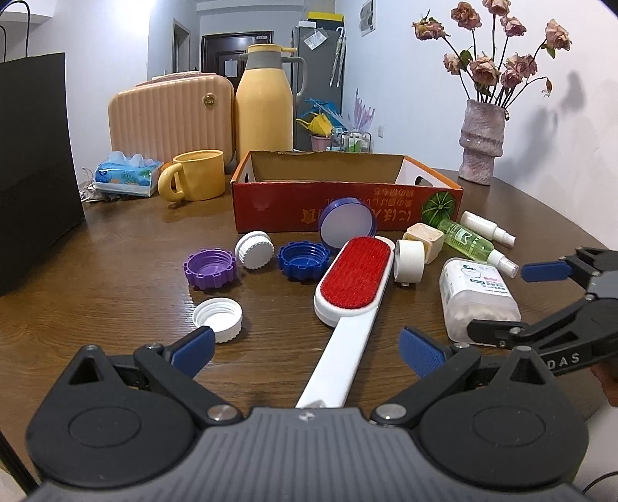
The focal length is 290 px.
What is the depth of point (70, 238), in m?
0.36
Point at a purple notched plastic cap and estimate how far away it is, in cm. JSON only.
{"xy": [222, 267], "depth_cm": 29.2}
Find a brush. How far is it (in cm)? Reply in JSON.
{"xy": [348, 295], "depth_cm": 23.0}
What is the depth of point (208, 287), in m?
0.27
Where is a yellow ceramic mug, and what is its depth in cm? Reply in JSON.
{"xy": [198, 171], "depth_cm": 46.1}
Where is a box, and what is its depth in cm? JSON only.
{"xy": [280, 192], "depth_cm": 35.1}
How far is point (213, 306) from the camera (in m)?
0.23
